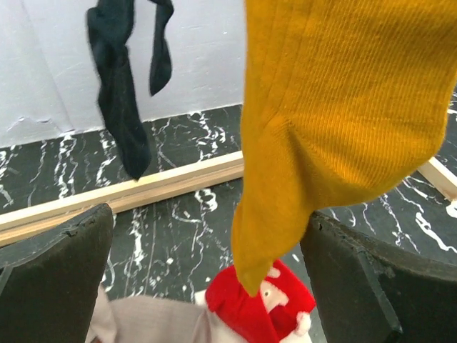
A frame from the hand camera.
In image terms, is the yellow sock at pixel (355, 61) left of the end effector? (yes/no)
No.

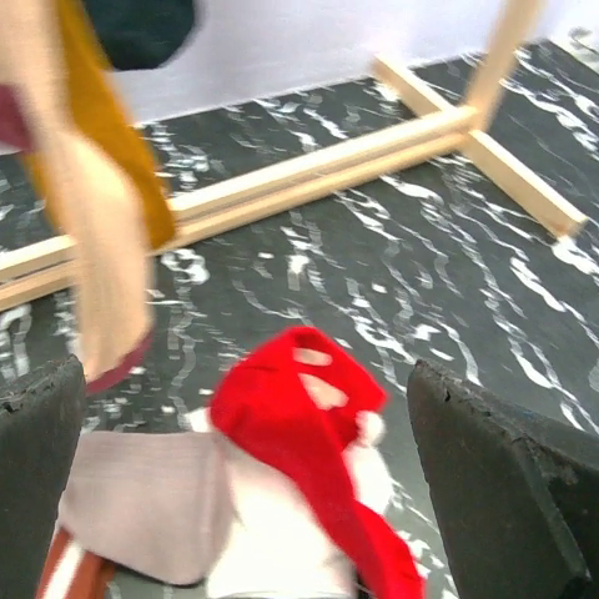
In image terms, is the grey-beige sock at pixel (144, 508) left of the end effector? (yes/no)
Yes.

